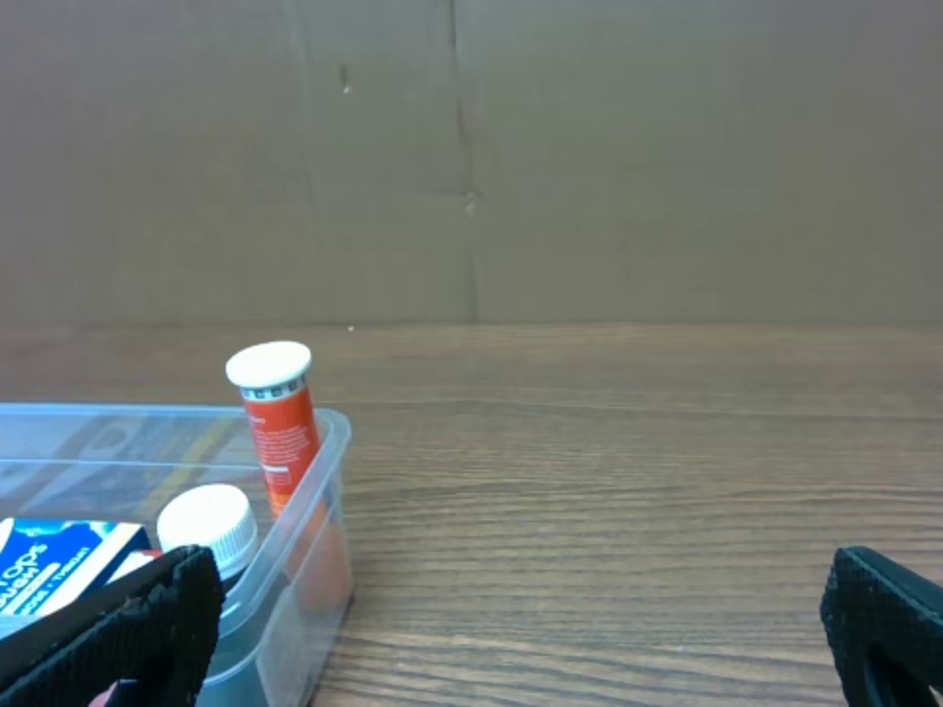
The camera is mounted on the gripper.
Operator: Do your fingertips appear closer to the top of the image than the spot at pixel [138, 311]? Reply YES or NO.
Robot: NO.
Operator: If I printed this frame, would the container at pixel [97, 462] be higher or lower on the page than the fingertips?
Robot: Higher.
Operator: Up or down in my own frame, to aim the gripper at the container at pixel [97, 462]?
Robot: Down.
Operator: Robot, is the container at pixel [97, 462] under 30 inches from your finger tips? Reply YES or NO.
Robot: YES.
